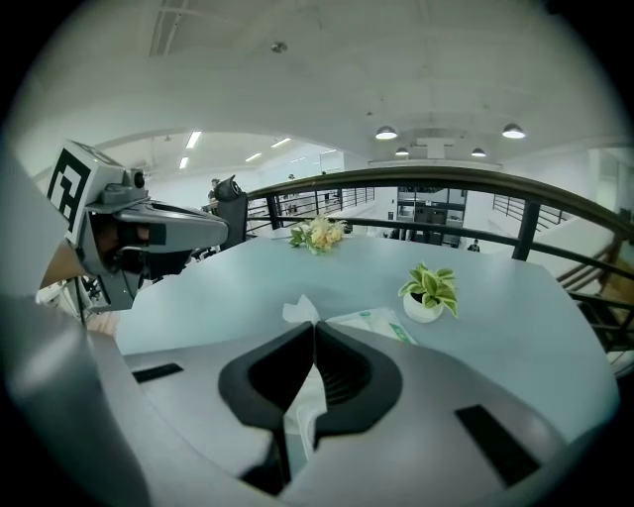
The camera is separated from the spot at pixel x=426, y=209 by 539 centimeters.
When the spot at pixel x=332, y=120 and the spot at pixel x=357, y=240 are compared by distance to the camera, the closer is the spot at pixel x=357, y=240.
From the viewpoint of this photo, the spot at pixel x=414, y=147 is 435 centimeters away.
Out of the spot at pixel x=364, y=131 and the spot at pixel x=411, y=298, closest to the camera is the spot at pixel x=411, y=298.
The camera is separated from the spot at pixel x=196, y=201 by 462 centimeters.
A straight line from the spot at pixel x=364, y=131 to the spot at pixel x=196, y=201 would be 666 centimeters long.
